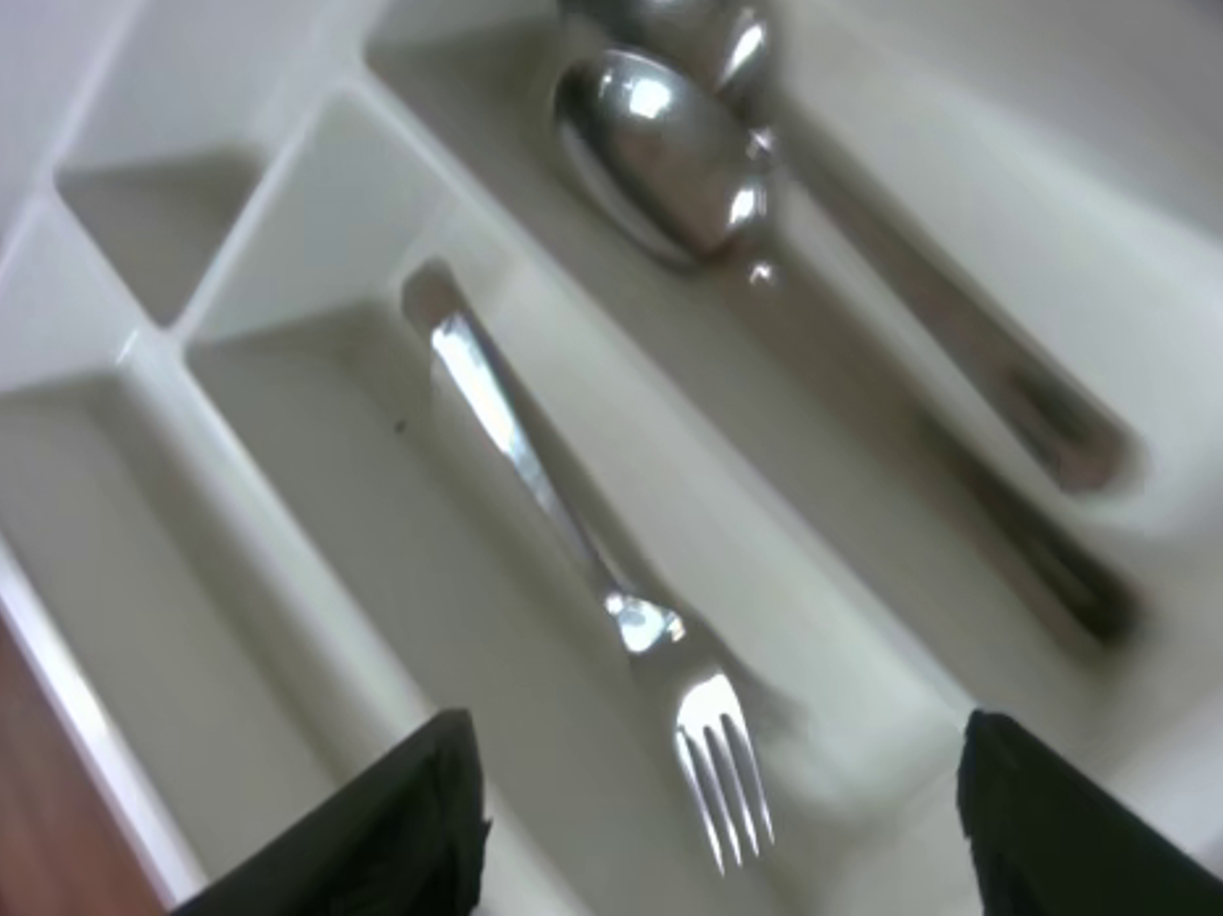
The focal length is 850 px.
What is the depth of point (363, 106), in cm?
22.6
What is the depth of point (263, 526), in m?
0.30
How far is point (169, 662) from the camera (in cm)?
29.0
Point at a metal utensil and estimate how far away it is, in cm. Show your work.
Pixel: (681, 657)
Endpoints: (447, 271), (771, 842)
Span in the image = √((771 − 447)² + (842 − 271)²) = 657 px
True span ≈ 19.5 cm
Distance from the camera = focal length × true span ÷ span in the image = 850 × 19.5 ÷ 657 = 25.2 cm
